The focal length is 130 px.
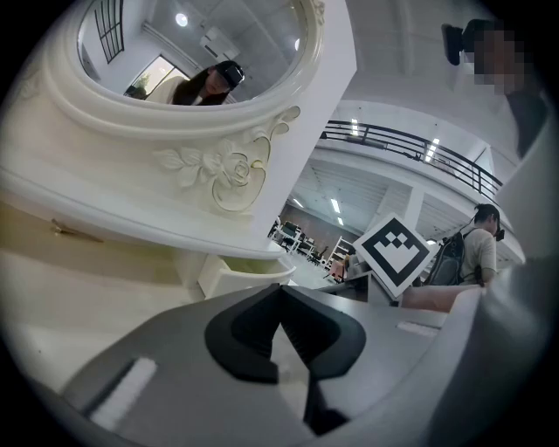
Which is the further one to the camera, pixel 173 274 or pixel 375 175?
pixel 375 175

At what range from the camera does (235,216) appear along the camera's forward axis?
11.57 inches

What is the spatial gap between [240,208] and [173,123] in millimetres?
202

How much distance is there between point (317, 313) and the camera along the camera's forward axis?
6.5cm

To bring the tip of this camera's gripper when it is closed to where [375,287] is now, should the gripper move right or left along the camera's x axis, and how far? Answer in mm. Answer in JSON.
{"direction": "right", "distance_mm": 77}

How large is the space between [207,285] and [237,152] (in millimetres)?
228

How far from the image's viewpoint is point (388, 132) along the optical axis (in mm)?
2019

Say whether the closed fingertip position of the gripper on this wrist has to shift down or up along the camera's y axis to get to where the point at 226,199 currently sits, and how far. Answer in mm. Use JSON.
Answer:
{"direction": "up", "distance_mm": 100}

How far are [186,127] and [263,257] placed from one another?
0.722 ft

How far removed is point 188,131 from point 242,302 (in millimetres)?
222

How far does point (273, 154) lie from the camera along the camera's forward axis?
0.33 metres

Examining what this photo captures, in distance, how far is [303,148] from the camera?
0.43 meters

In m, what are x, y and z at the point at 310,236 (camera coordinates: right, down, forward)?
(1.353, 0.592, 5.468)

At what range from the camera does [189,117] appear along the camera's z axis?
136 mm

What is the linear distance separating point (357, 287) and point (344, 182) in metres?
3.44

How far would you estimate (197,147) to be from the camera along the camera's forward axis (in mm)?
178

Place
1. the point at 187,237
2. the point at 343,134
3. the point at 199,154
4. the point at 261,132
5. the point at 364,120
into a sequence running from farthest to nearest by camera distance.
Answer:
the point at 364,120 → the point at 343,134 → the point at 261,132 → the point at 199,154 → the point at 187,237

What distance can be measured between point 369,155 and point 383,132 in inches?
41.45

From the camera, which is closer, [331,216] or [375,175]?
[375,175]

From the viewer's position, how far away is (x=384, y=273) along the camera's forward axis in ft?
0.32

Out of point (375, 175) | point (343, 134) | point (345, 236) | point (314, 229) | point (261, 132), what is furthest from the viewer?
point (314, 229)

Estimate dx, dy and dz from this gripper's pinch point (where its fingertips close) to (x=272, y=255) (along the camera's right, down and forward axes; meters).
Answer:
(-0.018, 0.001, 0.101)

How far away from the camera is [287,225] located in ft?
18.11

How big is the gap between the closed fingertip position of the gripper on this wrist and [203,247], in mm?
87

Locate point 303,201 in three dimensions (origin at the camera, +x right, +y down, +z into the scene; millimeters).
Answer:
(941, -789, 4873)

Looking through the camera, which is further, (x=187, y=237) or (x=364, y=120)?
(x=364, y=120)

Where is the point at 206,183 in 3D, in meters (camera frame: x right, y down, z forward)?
(-0.128, -0.068, 0.214)
